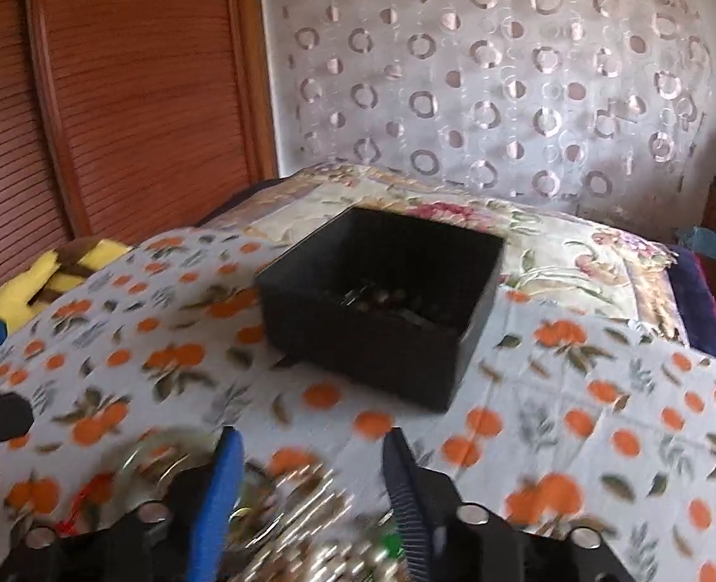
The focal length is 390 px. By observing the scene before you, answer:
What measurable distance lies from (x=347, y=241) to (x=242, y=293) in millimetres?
97

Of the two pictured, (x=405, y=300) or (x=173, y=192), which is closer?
(x=405, y=300)

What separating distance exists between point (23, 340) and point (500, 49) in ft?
6.79

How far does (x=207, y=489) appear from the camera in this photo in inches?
3.11

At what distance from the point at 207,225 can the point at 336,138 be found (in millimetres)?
1414

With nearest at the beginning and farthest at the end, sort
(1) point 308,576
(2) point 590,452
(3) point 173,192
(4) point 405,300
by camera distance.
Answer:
(1) point 308,576, (2) point 590,452, (4) point 405,300, (3) point 173,192

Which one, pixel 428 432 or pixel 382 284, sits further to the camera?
pixel 382 284

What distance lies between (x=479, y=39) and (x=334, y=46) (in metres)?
0.77

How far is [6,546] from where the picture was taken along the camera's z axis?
11.2 centimetres

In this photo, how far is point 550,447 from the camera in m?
0.18

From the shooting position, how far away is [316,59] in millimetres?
1938

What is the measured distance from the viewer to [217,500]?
79 millimetres

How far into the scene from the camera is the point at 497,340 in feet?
0.85

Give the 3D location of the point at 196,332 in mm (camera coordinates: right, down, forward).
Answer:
(-119, 29, 274)

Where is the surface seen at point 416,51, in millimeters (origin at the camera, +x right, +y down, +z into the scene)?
(330, -1234, 1735)

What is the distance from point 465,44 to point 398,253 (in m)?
1.86

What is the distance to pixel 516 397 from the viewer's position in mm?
217

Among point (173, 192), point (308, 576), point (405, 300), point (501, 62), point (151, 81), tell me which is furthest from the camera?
point (501, 62)

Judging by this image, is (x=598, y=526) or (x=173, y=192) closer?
(x=598, y=526)

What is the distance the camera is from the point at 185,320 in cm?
28.8

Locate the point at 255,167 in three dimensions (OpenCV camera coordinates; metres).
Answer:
(-0.359, -0.455, 1.345)

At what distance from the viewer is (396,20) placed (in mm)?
1675

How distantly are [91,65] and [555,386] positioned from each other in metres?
1.04
